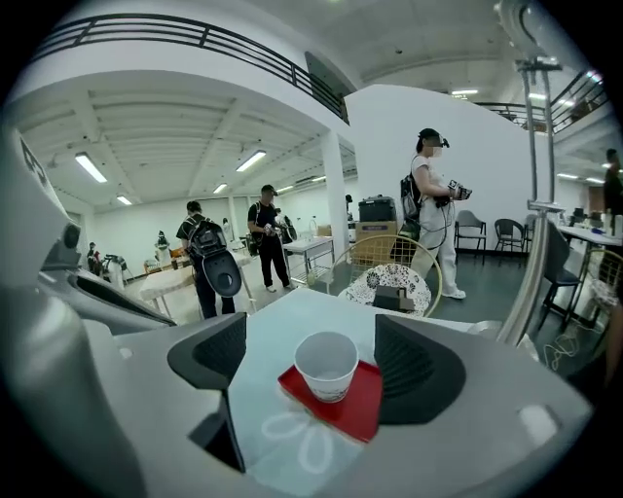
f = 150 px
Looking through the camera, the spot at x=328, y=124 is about 2.06 m away.
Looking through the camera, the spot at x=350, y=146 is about 2.82 m away.
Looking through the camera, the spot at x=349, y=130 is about 2.64 m away.
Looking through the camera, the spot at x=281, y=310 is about 0.37 m away.
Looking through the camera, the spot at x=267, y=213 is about 2.00 m away.
